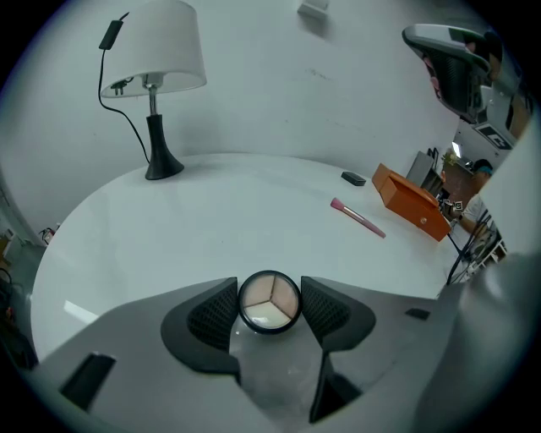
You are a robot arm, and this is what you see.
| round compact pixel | (270,302) |
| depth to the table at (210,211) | 6.8 inches |
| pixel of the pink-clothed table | Not found |
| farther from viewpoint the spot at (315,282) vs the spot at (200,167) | The spot at (200,167) |
